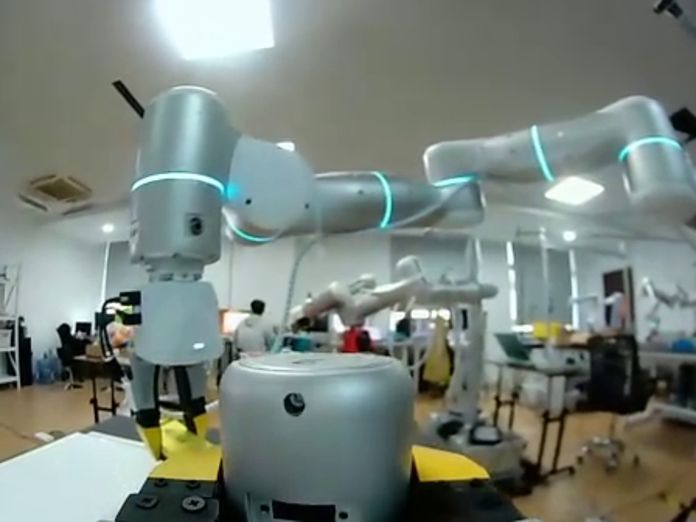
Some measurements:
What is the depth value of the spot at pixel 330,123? From the viewpoint of this photo, the spot at pixel 330,123 is 268cm away.
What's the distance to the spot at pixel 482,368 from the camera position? The picture puts the spot at pixel 482,368 at a depth of 197cm.
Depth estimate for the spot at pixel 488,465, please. Relative to the camera, the spot at pixel 488,465 sits at a depth of 142cm.
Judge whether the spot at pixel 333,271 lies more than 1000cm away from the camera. no
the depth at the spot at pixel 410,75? Seen from the camera, the spot at pixel 410,75 lies at a depth of 206cm.
